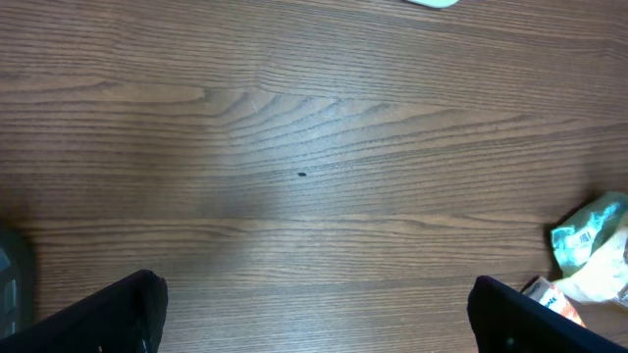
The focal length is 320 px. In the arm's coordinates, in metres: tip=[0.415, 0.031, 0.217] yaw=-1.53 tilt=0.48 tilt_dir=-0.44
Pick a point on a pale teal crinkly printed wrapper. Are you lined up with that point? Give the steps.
Pale teal crinkly printed wrapper: at (587, 229)
Where the gripper would land: (261, 203)
Gap right in the picture ≈ 0.381 m
Gap up in the picture ≈ -0.036 m
Picture right, in the arm's axes = (cos(yaw), sin(yaw)) = (cos(-1.53), sin(-1.53)) = (0.041, -0.999)
Picture up, in the arm's axes = (-sin(yaw), cos(yaw)) = (0.999, 0.041)
Move = gap right × picture right + gap up × picture up = 0.381 × (0.041, -0.999) + (-0.036) × (0.999, 0.041) = (-0.020, -0.382) m
Goal = tip + move = (0.415, 0.031) + (-0.020, -0.382) = (0.395, -0.351) m
Length of the move = √((-0.020)² + (-0.382)²) = 0.383 m
Lined up (within 0.02 m)? 0.383 ≥ 0.02, so no
